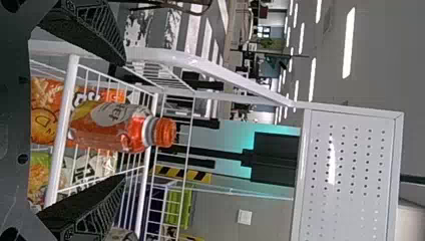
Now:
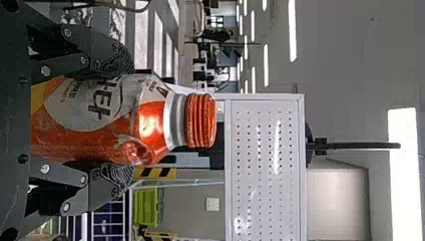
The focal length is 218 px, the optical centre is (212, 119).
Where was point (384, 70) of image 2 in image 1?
out of view
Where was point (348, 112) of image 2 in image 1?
[411, 141]
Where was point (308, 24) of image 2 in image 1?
[368, 39]
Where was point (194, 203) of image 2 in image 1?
[226, 212]
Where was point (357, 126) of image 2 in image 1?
[423, 157]
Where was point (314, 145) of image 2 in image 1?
hidden
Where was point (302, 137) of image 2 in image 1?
[396, 163]
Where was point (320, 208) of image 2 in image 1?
out of view
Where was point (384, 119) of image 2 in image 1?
out of view
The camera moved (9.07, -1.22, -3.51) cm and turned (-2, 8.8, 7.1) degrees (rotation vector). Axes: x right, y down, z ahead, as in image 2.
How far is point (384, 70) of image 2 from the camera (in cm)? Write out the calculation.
Same point in image 1: out of view, so can't triangulate
Depth ≈ 191.3 cm
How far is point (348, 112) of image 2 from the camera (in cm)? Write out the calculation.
Same point in image 1: (411, 141)
Lens distortion: small
With the camera's turn undone = (411, 141) rotated by (2, -8.8, -7.1) degrees = (357, 111)
Shift in x = 357 − 348 = 9 px, too small to triangulate
Depth ≈ 246.4 cm
